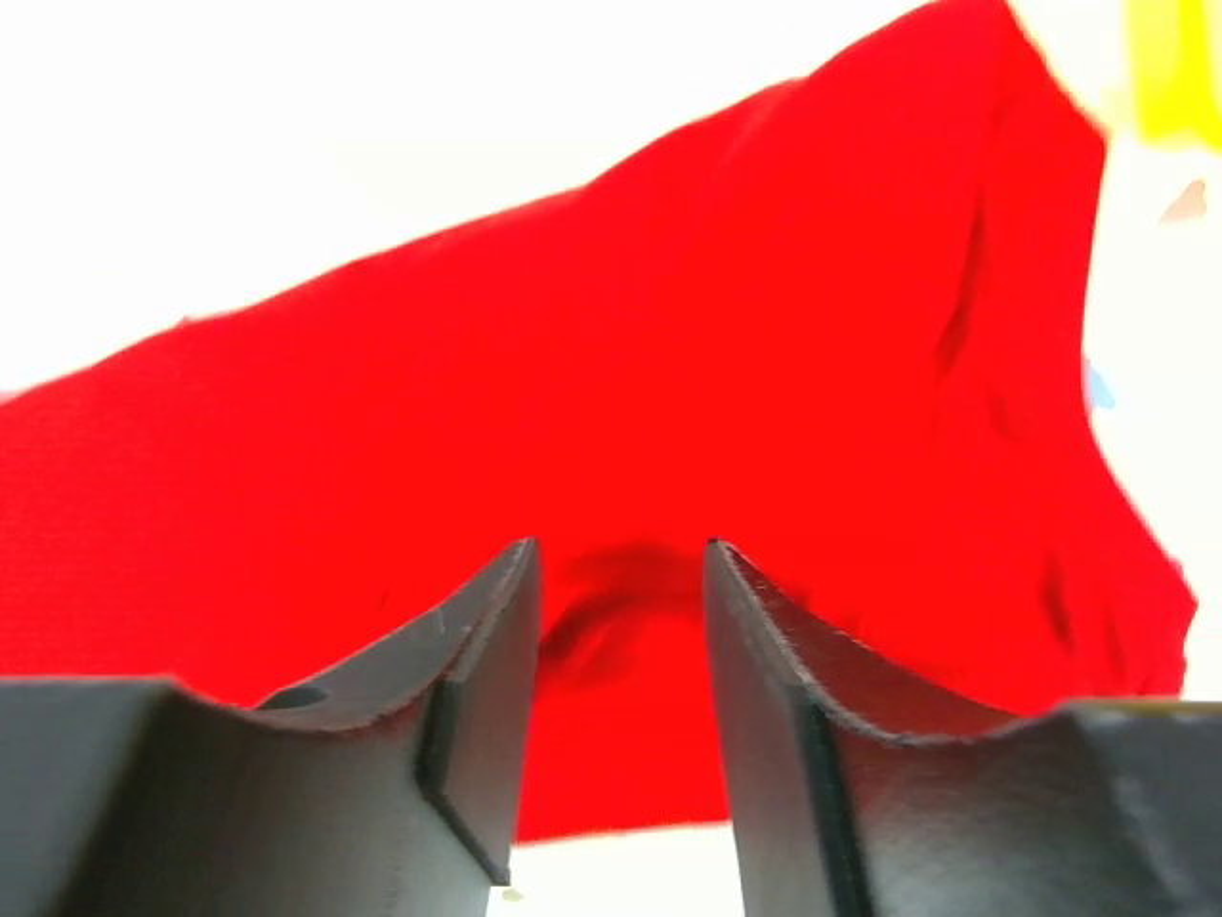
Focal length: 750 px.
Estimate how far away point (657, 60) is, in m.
0.224
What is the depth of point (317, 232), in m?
0.245
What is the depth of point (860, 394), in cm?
22.7
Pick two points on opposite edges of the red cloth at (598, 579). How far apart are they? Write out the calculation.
True span ≈ 21.0 cm
Endpoints: (500, 217), (665, 821)
Span in the image = sqrt((665 - 500)^2 + (821 - 217)^2) = 626 px
